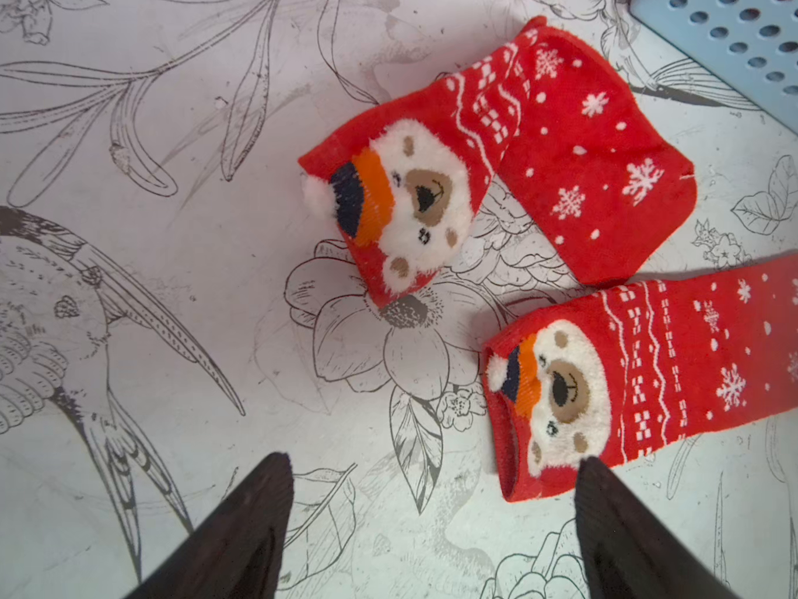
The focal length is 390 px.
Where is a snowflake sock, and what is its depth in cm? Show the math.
Position in the image: (635, 368)
Edges: (637, 283), (683, 438)
Apparent size = sqrt((683 - 637)^2 + (438 - 283)^2) = 162 px
Real size ≈ 8.2 cm
Distance from the camera = focal length * real size / apparent size = 390 * 8.2 / 162 = 19.7 cm
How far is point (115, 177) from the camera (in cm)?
14.6
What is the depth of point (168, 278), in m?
0.15
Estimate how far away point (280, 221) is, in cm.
16.3
